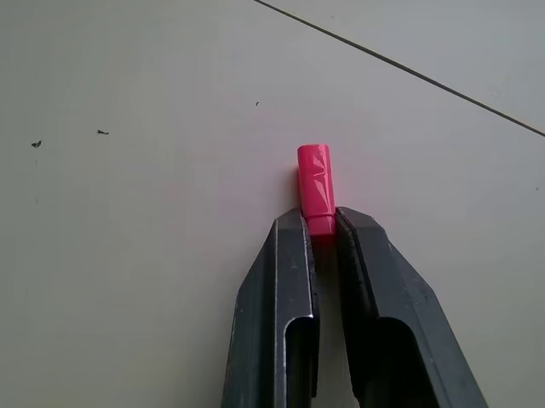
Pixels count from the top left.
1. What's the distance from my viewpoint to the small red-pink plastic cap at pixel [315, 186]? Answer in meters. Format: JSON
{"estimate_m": 0.098}
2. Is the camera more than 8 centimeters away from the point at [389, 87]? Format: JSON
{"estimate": true}
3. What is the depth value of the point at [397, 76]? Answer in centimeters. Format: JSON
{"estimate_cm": 13.9}
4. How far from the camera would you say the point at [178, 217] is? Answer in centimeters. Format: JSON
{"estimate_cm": 10.9}
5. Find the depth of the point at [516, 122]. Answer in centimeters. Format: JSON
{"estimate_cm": 12.7}
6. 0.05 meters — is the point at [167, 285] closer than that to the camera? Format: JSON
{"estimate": false}
